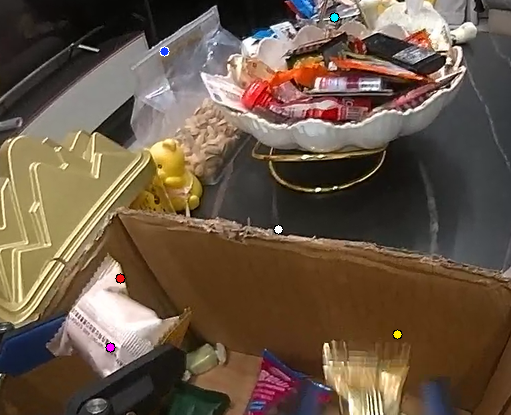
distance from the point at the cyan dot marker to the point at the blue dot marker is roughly 40.3 cm
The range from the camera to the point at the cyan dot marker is 74.6 cm.
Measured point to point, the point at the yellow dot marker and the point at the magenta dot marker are 14.0 cm apart.
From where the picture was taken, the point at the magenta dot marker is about 14.4 cm away.
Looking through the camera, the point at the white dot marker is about 42.7 cm away.
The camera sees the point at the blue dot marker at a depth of 49.0 cm.
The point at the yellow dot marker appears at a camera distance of 19.6 cm.
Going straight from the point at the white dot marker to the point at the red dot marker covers 26.6 cm.
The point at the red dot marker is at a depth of 17.5 cm.
